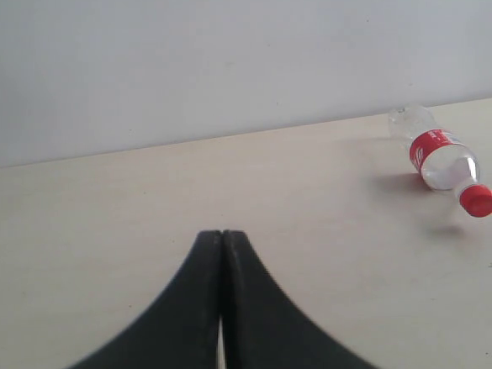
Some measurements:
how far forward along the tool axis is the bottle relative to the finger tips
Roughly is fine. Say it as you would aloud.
thirty-five centimetres
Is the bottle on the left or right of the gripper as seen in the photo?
right
